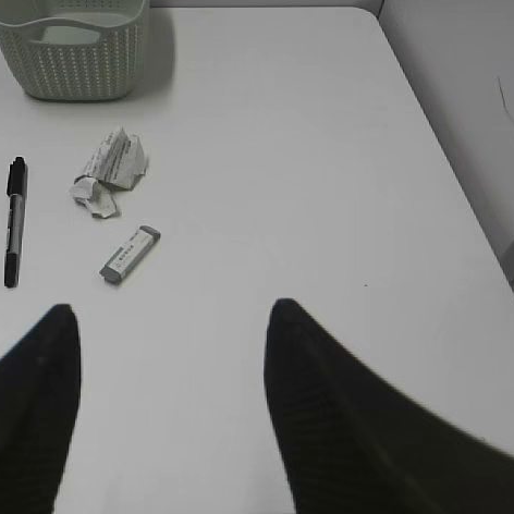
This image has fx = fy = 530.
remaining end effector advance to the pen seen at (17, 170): 36.1 cm
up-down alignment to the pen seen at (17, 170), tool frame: 7.4 cm down
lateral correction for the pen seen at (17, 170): left
